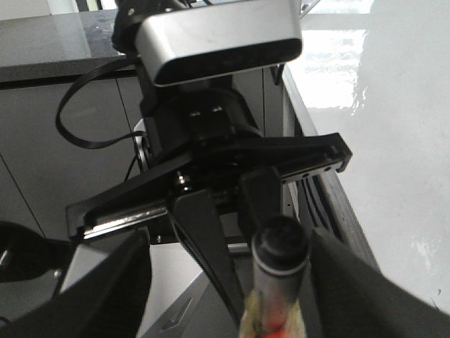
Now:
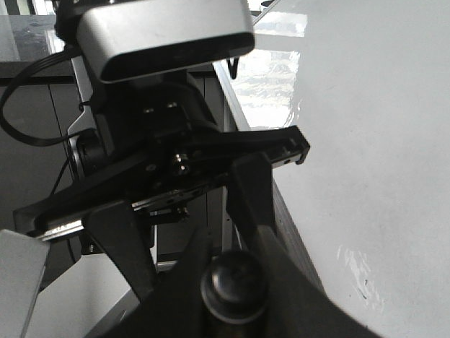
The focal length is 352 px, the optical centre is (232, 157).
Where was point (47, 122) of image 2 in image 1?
[118, 114]
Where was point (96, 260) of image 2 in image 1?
[163, 250]
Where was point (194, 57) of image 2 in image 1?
moved
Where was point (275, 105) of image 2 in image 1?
[339, 92]
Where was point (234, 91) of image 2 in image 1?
[294, 78]
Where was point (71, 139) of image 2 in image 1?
[137, 137]
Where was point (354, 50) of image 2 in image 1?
[428, 28]
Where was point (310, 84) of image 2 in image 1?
[377, 68]
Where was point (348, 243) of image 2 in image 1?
[420, 248]
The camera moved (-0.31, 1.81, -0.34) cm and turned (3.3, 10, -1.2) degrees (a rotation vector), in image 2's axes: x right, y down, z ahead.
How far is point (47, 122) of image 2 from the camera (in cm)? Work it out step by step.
In image 1: (118, 114)
Lens distortion: small
Without the rotation = (118, 114) rotated by (-3.3, -10, 1.2) degrees = (47, 129)
Shift in y = 129 − 122 = 7 px, too small to triangulate
Estimated depth ≈ 92.9 cm
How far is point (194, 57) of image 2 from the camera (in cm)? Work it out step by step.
In image 1: it moved, so can't triangulate
Estimated depth ≈ 14.2 cm
